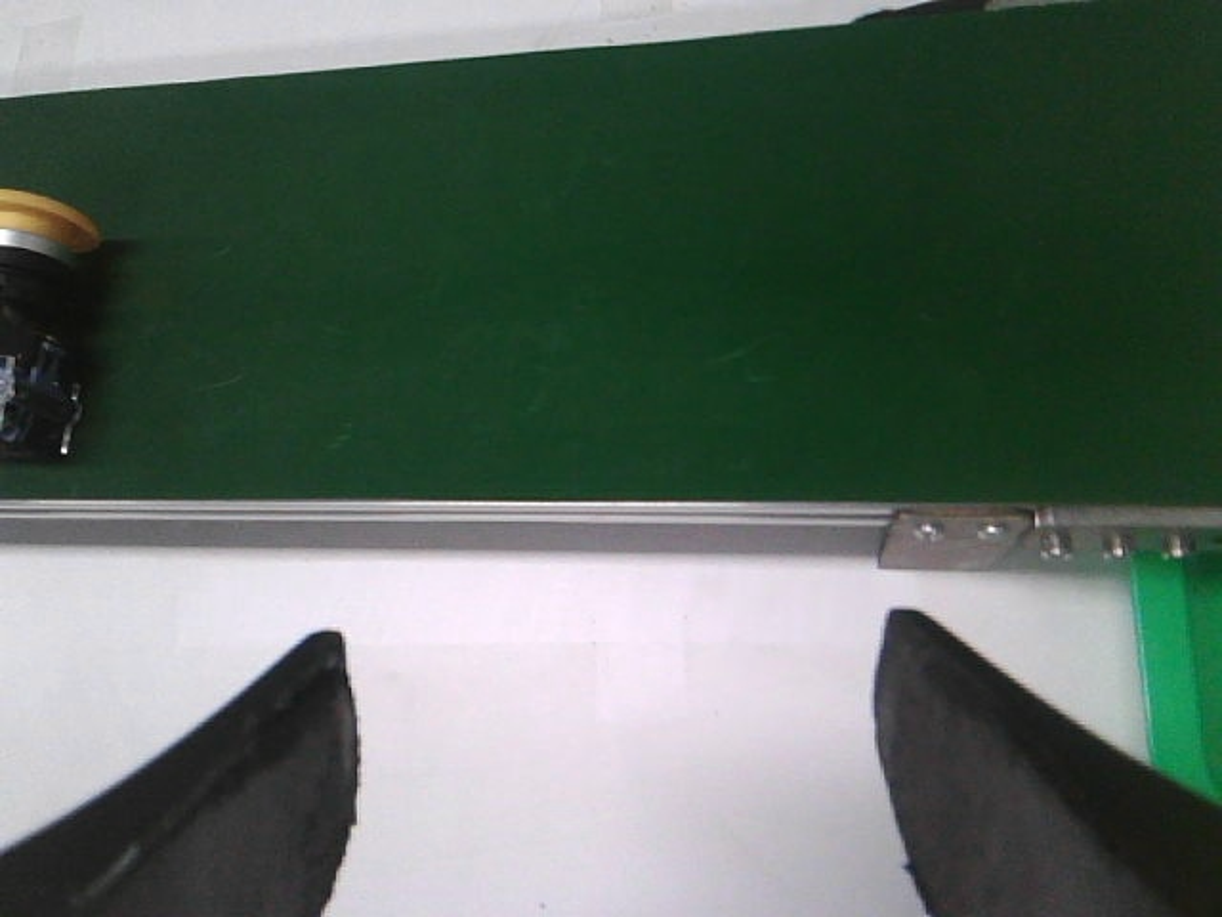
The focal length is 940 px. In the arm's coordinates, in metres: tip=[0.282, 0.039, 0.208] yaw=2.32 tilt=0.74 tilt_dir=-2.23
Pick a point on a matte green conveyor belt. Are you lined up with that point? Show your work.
Matte green conveyor belt: at (902, 258)
Going straight down, the gripper lands at: (720, 759)
Gap right in the image ~ 0.064 m
Gap up in the image ~ 0.130 m
Image right, in the arm's axes = (cos(yaw), sin(yaw)) = (cos(2.32), sin(2.32)) = (-0.681, 0.732)
Image up, in the arm's axes = (-sin(yaw), cos(yaw)) = (-0.732, -0.681)
Move = gap right * image right + gap up * image up = 0.064 * (-0.681, 0.732) + 0.130 * (-0.732, -0.681) = (-0.139, -0.042) m
Target = tip + move = (0.282, 0.039) + (-0.139, -0.042) = (0.143, -0.003) m
Distance to move = sqrt((-0.139)**2 + (-0.042)**2) = 0.145 m
Lined up (within 0.02 m)? 0.145 >= 0.02, so no
